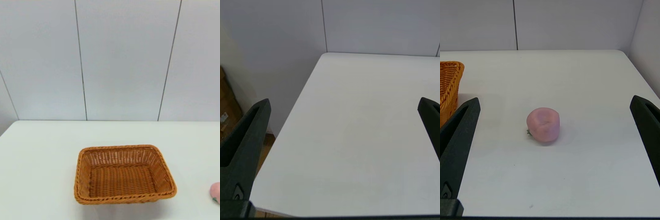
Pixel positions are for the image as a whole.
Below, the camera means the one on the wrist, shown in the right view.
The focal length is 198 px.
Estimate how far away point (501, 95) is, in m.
0.498
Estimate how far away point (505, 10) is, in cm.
63.1
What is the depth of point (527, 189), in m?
0.299
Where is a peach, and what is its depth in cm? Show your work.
Location: (543, 124)
Edges: (543, 107), (543, 143)
Span in pixels = 143 - 107 = 36 px
Real span ≈ 6.6 cm
Depth = focal length · real span / span in pixels = 198 · 6.6 / 36 = 36.3 cm
